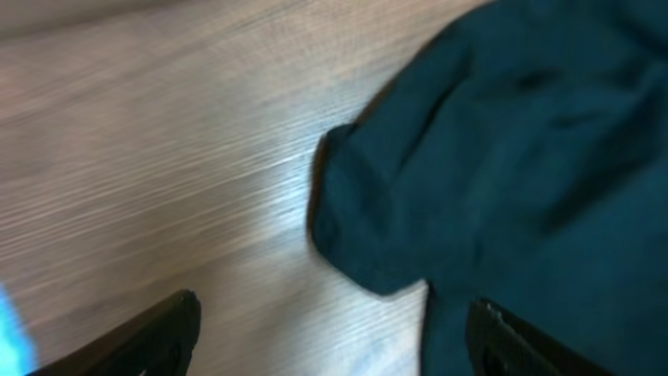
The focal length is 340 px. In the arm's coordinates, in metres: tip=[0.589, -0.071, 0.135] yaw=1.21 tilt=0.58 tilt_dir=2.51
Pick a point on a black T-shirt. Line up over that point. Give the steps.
Black T-shirt: pixel (493, 194)
Spot straight below the gripper: (298, 259)
Gap right in the image ≈ 0.142 m
Gap up in the image ≈ 0.046 m
Image right, in the arm's axes = (cos(yaw), sin(yaw)) = (cos(1.21), sin(1.21)) = (0.353, 0.936)
Image up, in the arm's axes = (-sin(yaw), cos(yaw)) = (-0.936, 0.353)
Move = gap right × image right + gap up × image up = 0.142 × (0.353, 0.936) + 0.046 × (-0.936, 0.353) = (0.007, 0.149) m
Target = tip + move = (0.589, -0.071) + (0.007, 0.149) = (0.596, 0.078) m
Length of the move = √(0.007² + 0.149²) = 0.149 m
Lined up to begin with (within 0.02 m)? 0.149 ≥ 0.02, so no
